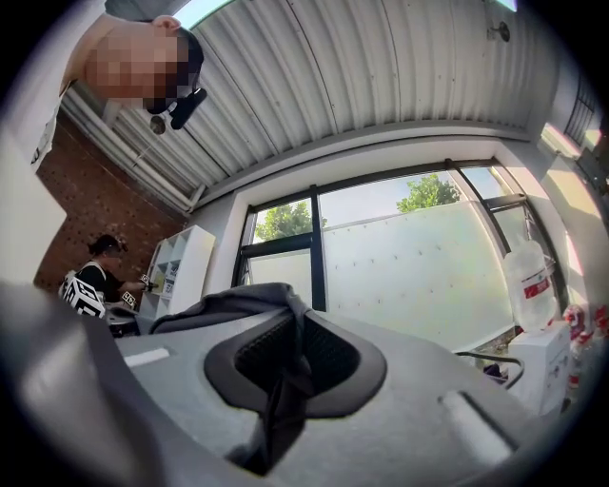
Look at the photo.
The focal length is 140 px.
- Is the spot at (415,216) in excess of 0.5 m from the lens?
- Yes.
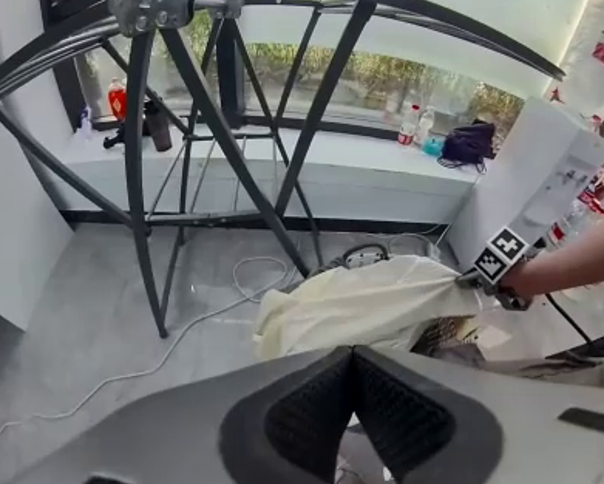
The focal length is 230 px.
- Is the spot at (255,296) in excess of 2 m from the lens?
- No.
